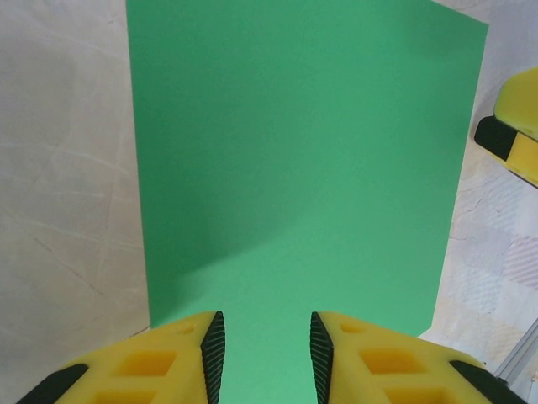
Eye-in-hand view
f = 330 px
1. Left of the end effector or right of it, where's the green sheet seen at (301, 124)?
Right.
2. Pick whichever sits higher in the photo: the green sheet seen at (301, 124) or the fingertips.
The green sheet seen at (301, 124).
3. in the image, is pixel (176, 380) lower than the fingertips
Yes.
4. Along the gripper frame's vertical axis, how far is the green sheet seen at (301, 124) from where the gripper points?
5 cm up.
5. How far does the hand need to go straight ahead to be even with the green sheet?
5 cm.
